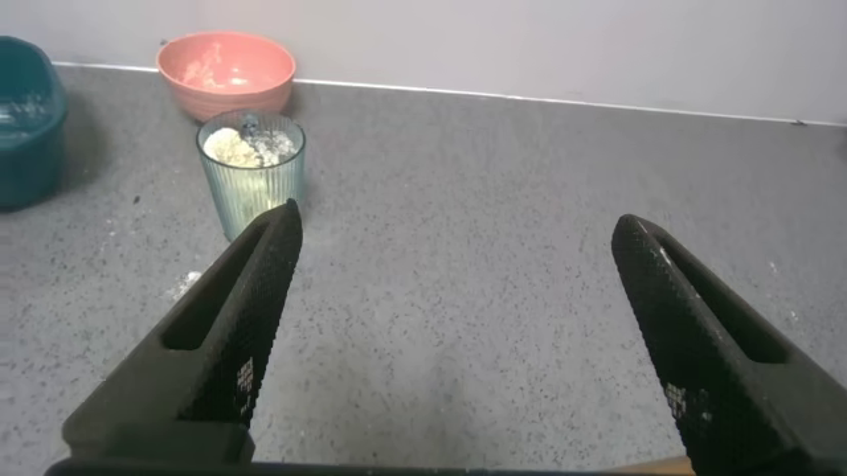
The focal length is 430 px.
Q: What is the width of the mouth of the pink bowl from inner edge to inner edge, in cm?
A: 14 cm
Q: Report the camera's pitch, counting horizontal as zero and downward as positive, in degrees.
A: 45°
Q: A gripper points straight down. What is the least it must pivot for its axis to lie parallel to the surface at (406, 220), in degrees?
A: 90°
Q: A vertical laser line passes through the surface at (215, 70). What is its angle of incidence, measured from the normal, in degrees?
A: 45°
